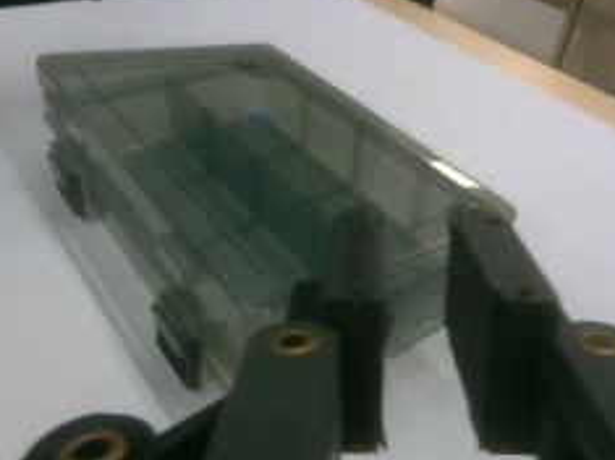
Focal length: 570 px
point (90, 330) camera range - 236 mm
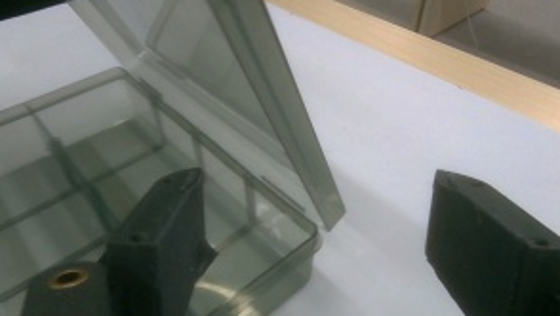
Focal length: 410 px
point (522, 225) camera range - 73 mm
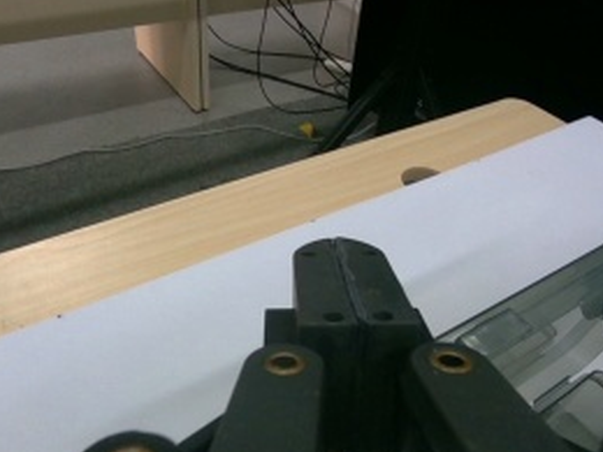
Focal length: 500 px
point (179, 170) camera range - 1313 mm
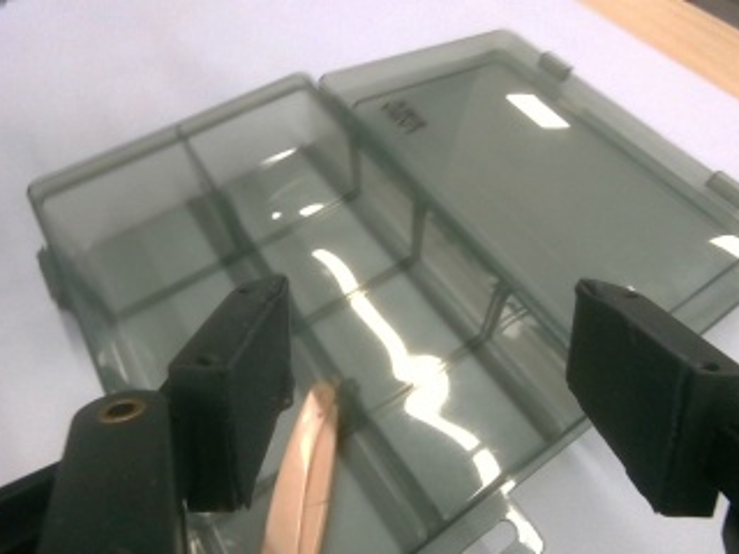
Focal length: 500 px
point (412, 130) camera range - 272 mm
